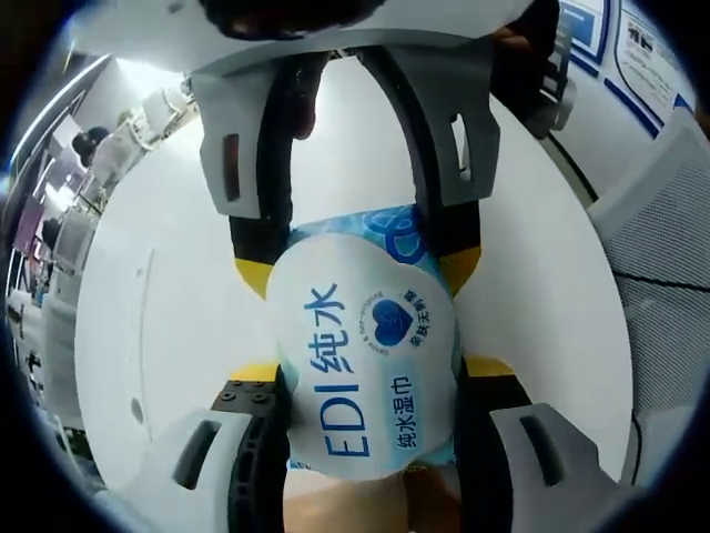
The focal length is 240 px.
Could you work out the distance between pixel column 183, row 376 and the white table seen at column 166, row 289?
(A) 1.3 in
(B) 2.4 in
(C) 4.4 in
C
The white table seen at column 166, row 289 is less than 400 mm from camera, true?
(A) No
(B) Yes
B
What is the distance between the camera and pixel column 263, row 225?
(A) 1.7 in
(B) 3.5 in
B
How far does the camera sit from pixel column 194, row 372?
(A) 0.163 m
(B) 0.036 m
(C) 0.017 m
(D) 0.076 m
A
